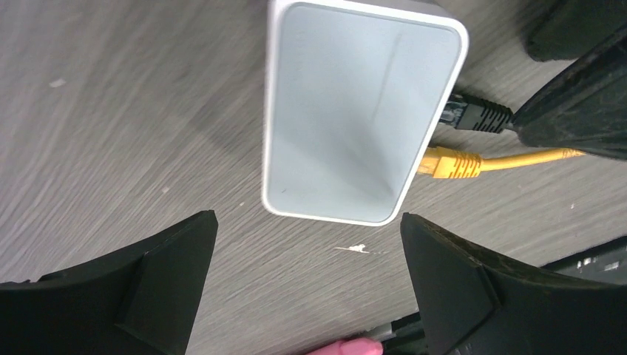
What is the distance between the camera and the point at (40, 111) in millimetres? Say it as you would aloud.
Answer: One hundred fifty-nine millimetres
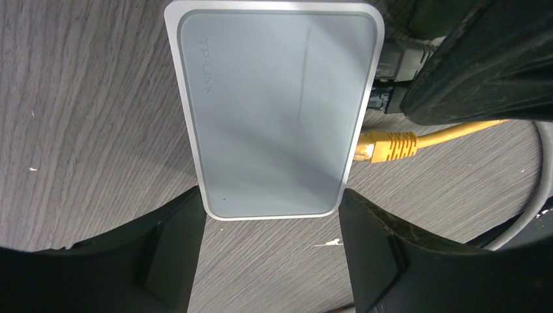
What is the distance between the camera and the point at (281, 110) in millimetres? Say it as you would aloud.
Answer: One hundred four millimetres
